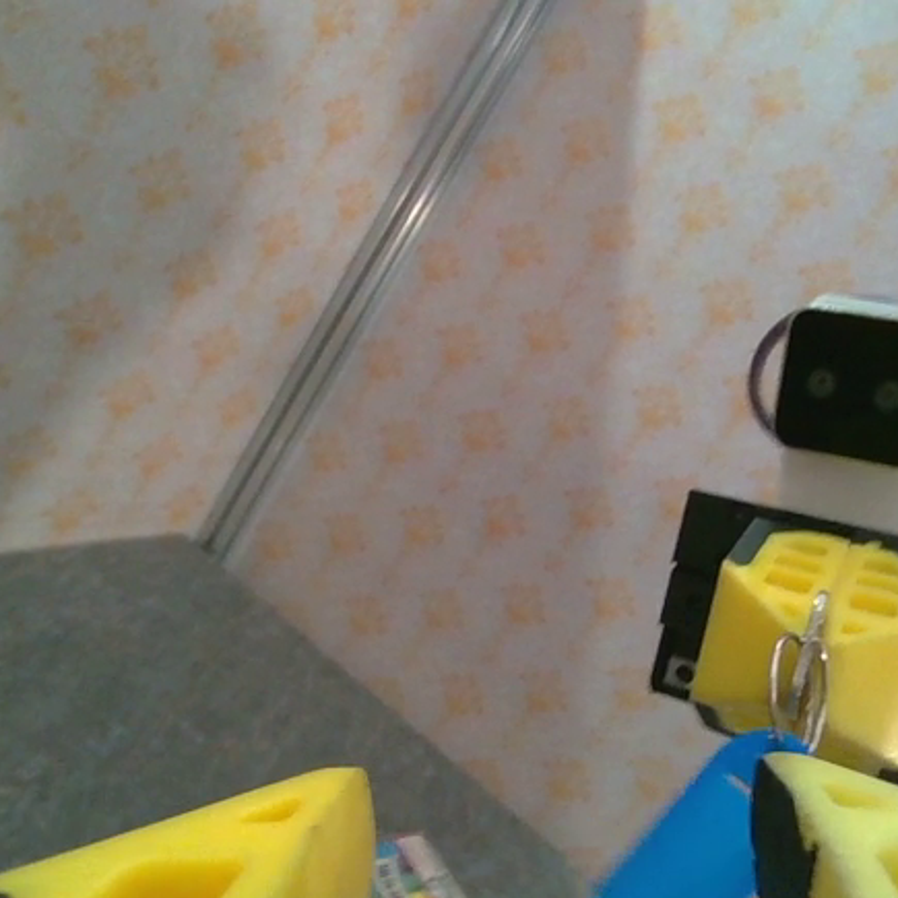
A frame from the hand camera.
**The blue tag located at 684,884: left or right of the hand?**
Pretty sure it's right.

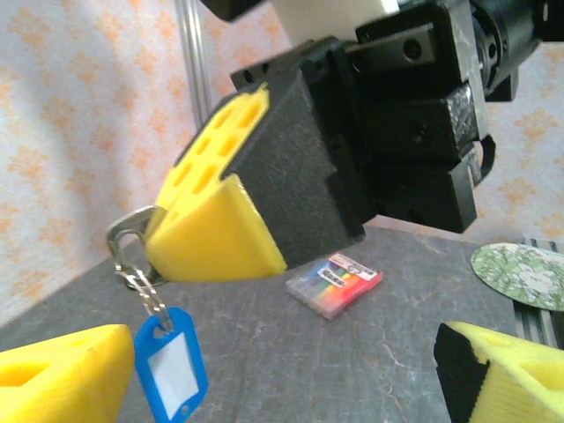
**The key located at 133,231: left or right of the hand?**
Pretty sure it's left.

